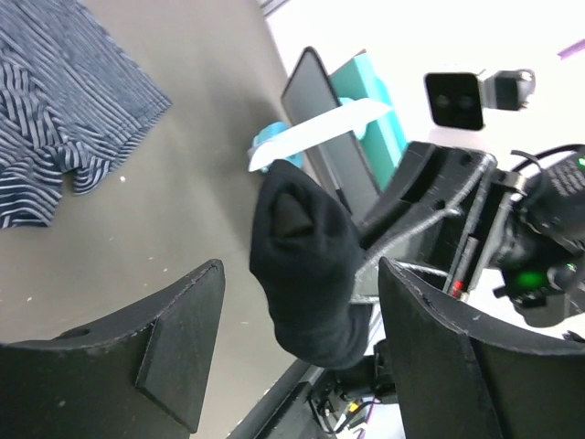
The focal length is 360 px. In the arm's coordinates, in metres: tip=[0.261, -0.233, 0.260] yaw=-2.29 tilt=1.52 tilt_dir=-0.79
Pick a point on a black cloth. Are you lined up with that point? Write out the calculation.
Black cloth: at (303, 264)
Where the gripper would land if lowered straight down: (295, 267)
Error right in the picture: about 0.002 m
Error up in the picture: about 0.001 m
Picture right, in the arm's axes = (cos(yaw), sin(yaw)) = (cos(-2.29), sin(-2.29)) = (-0.659, -0.752)
Picture up, in the arm's axes = (-sin(yaw), cos(yaw)) = (0.752, -0.659)
Move = error right * picture right + error up * picture up = 0.002 * (-0.659, -0.752) + 0.001 * (0.752, -0.659) = (-0.001, -0.002) m
Goal = tip + move = (0.261, -0.233) + (-0.001, -0.002) = (0.260, -0.235) m
Length of the move = sqrt((-0.001)^2 + (-0.002)^2) = 0.002 m
Lined up (within 0.02 m)? 0.002 < 0.02, so yes
